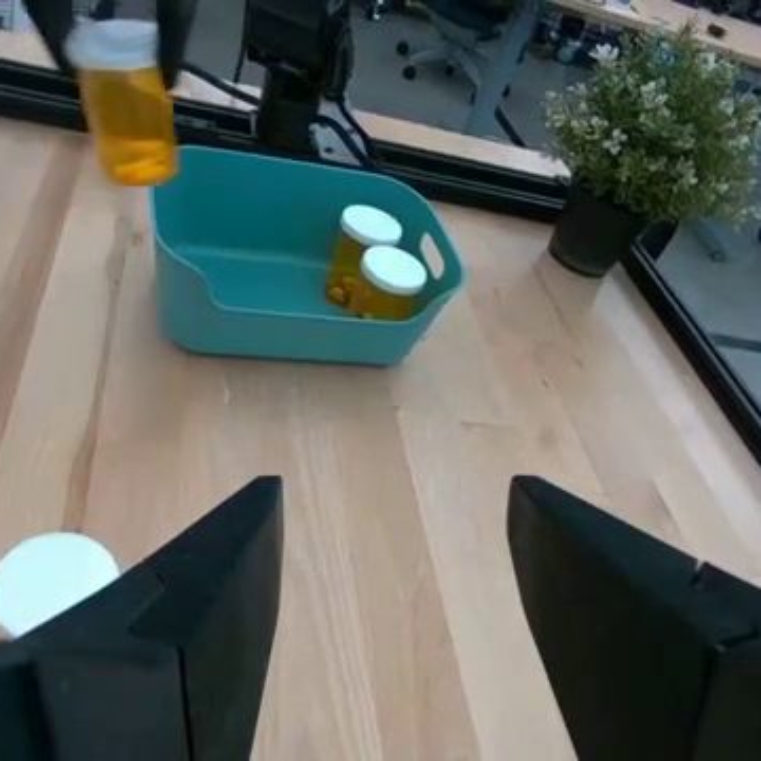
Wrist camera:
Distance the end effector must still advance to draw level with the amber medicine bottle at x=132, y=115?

About 248 millimetres

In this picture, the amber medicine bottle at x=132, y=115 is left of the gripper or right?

Left

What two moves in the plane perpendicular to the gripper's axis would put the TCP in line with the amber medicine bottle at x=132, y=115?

Left 104 millimetres, then up 61 millimetres

